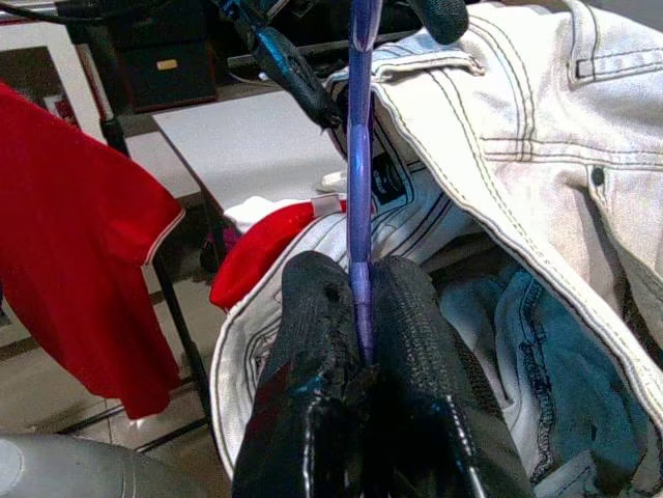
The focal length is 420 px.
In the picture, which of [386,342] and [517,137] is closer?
[386,342]

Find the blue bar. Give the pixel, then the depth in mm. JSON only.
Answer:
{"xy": [359, 157], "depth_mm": 91}

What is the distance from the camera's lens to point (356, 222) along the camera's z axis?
0.094 m

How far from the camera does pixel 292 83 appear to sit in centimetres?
19.5

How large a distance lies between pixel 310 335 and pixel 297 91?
15.4 cm

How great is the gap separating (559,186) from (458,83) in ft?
0.226

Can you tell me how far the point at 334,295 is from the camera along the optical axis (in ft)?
0.253

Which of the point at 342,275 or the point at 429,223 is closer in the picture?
the point at 342,275

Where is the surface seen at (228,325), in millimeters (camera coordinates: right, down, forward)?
(-49, 38, 198)

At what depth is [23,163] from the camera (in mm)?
523

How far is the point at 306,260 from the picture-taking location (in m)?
0.091

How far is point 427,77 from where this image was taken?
0.607 feet

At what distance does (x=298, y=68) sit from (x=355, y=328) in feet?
0.516

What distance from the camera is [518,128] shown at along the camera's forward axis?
0.633 feet

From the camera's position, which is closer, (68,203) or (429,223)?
(429,223)

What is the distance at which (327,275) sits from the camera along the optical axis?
0.084 m

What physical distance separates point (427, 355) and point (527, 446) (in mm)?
155

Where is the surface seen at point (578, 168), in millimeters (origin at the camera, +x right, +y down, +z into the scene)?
(119, -36, 202)
